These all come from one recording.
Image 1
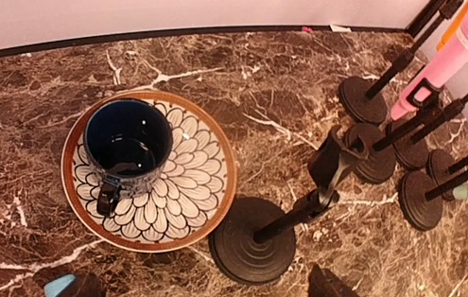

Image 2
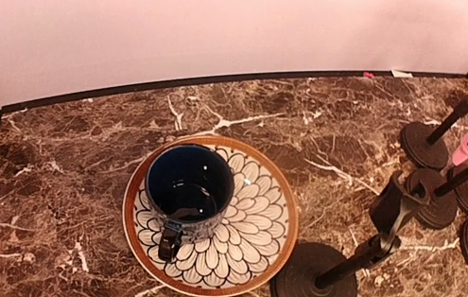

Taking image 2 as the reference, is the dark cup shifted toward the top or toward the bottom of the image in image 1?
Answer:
Toward the top.
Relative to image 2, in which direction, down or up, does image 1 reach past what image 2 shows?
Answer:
Down.
